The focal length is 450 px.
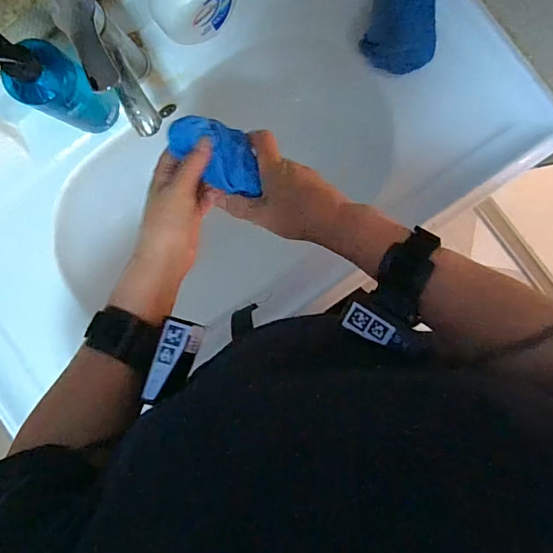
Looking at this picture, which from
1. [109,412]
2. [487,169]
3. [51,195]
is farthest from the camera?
[51,195]

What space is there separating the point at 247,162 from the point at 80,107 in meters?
0.21

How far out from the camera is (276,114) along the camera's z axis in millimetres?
599

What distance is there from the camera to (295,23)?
1.843 feet

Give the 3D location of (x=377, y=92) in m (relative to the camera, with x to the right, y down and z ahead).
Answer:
(0.132, -0.244, 0.568)

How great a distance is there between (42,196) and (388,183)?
478 mm

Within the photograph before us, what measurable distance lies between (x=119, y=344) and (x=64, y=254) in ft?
0.97

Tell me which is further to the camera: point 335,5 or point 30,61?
point 335,5

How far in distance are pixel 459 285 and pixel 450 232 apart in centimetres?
108.3

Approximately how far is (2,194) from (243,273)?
352 mm

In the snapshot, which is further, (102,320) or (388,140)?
(388,140)

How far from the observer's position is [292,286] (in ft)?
1.88

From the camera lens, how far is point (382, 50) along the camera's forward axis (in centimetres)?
55.4

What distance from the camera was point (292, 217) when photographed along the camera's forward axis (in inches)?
15.05

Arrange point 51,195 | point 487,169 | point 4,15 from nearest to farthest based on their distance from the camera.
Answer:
1. point 4,15
2. point 487,169
3. point 51,195

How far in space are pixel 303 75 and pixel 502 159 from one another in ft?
0.90

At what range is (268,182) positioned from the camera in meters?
0.41

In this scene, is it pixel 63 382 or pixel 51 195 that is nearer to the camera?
pixel 63 382

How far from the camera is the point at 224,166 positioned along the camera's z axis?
0.42 meters

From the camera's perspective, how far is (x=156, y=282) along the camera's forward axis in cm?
38.6

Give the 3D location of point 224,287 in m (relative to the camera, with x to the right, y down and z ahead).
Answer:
(-0.065, 0.010, 0.557)

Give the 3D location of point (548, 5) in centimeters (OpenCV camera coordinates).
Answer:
(31.5, -31.6, 49.6)

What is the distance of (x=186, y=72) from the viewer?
563mm
